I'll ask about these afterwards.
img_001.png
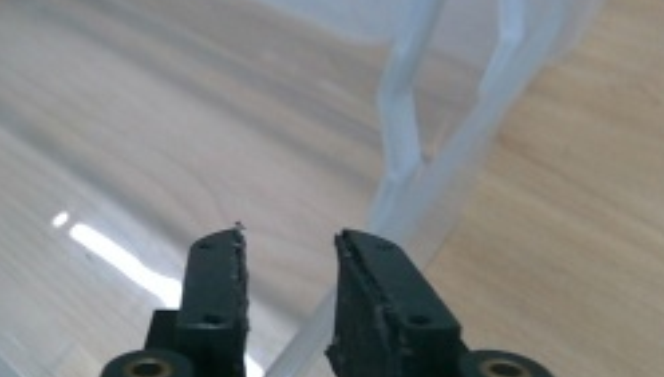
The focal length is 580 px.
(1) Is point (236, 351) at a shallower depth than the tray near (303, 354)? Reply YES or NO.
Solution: YES
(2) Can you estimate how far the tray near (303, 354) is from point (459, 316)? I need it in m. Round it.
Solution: ~0.14 m
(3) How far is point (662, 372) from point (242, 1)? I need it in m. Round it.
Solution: ~0.27 m
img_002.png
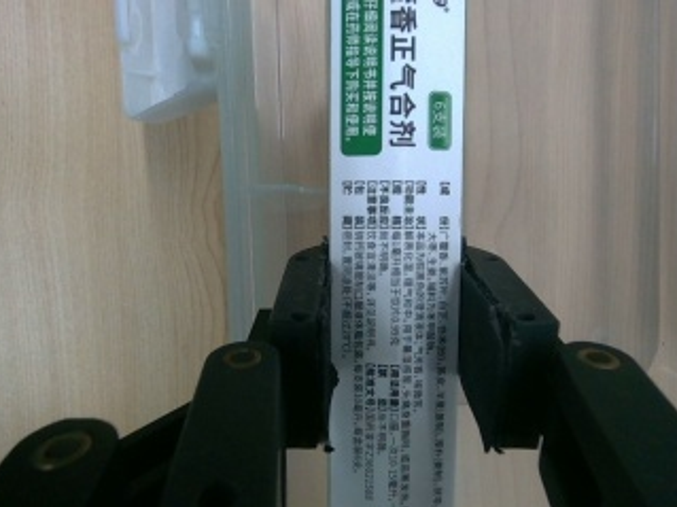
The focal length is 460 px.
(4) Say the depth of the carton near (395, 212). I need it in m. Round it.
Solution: ~0.09 m
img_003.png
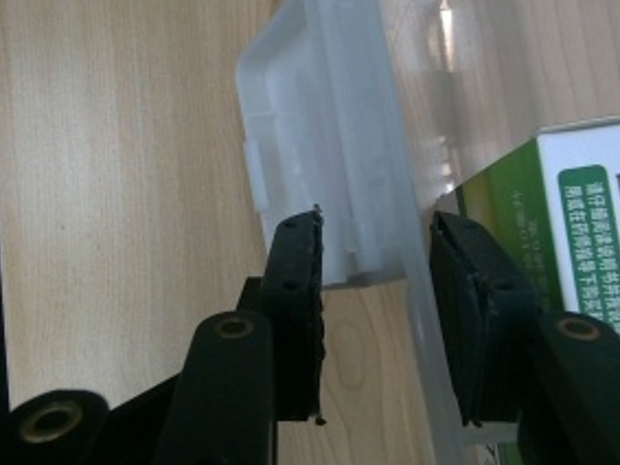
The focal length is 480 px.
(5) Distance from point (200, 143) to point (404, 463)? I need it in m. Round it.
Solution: ~0.14 m
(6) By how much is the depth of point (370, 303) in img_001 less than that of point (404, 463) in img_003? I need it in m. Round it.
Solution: 0.09 m
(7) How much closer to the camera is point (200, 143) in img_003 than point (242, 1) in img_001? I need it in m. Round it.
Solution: 0.15 m
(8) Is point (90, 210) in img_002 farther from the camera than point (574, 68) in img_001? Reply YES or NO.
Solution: NO
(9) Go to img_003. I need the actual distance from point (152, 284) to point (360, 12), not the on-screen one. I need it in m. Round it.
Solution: ~0.14 m
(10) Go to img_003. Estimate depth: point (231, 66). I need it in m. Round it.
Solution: ~0.19 m
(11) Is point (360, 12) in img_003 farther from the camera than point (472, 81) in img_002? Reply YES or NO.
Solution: NO
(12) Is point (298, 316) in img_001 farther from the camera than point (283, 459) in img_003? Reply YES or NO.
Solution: YES
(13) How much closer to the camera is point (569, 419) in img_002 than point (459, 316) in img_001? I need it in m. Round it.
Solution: 0.17 m
